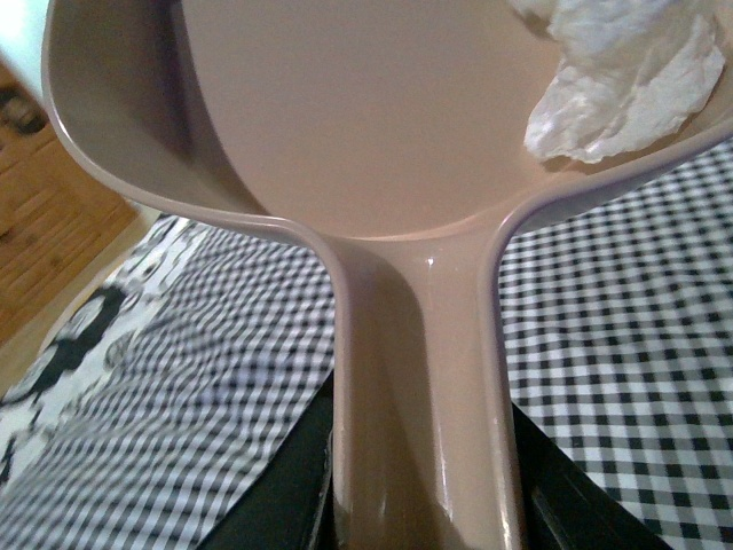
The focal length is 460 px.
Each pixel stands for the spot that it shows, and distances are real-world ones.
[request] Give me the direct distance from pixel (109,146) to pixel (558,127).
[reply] Somewhere around 14.8 centimetres.
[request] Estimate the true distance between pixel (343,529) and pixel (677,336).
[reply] Roughly 42.8 centimetres in a straight line.
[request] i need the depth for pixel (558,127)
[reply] Somewhere near 14.5 centimetres.
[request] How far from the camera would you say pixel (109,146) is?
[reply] That's 15.3 centimetres.
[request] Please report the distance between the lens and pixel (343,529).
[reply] It's 6.8 centimetres away.
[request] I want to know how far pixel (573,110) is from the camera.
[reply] About 14.3 centimetres.
